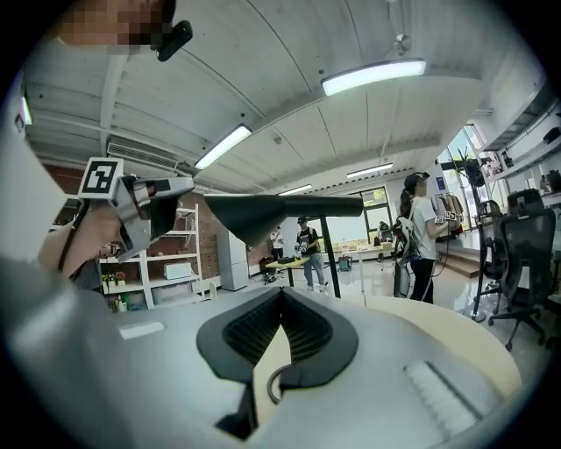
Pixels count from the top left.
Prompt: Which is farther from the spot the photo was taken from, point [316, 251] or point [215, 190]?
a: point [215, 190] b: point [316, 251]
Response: a: point [215, 190]

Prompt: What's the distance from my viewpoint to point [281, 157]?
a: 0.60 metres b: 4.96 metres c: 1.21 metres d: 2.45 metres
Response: d: 2.45 metres

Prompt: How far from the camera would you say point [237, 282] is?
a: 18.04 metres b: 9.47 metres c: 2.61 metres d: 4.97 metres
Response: c: 2.61 metres

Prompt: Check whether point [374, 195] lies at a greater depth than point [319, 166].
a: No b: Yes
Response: b: Yes

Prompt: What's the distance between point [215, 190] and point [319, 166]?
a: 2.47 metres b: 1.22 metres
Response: a: 2.47 metres

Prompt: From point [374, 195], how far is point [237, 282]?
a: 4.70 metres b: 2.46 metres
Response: a: 4.70 metres

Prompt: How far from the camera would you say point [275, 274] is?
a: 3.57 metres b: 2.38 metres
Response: a: 3.57 metres

